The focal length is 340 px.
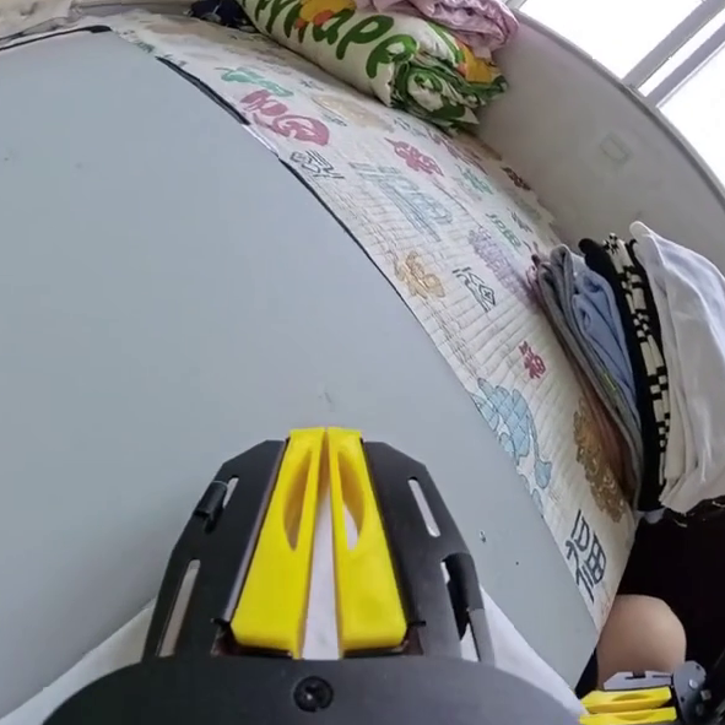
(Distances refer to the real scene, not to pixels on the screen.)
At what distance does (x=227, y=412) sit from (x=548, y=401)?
44.8 cm

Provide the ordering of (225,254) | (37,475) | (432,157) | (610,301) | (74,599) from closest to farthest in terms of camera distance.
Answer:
(74,599), (37,475), (225,254), (610,301), (432,157)

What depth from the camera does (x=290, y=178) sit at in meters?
0.403

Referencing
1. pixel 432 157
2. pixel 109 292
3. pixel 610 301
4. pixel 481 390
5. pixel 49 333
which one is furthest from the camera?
pixel 432 157

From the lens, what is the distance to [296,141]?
509 mm

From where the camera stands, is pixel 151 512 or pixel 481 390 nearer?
pixel 151 512

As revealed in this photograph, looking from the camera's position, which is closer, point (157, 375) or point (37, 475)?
point (37, 475)

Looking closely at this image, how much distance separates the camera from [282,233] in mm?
339

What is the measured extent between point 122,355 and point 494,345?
43.2 centimetres

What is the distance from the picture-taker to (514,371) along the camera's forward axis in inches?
18.14

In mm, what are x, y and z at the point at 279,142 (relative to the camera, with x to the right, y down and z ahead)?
(-118, -350, 482)

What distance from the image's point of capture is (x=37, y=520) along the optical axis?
4.86 inches

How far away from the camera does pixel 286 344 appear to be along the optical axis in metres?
0.270

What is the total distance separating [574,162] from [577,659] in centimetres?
157.4

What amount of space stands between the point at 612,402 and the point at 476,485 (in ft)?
1.332

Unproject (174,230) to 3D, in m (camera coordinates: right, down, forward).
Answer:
(-0.165, -0.128, 0.278)

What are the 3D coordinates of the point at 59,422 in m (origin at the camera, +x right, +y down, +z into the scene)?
(-0.186, 0.029, 0.158)

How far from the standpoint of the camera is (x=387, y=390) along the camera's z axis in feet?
0.972

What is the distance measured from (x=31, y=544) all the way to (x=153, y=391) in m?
0.125

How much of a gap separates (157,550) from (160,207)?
300 mm

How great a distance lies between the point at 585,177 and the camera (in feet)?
3.760

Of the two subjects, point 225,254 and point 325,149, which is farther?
point 325,149

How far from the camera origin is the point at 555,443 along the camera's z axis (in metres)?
0.432
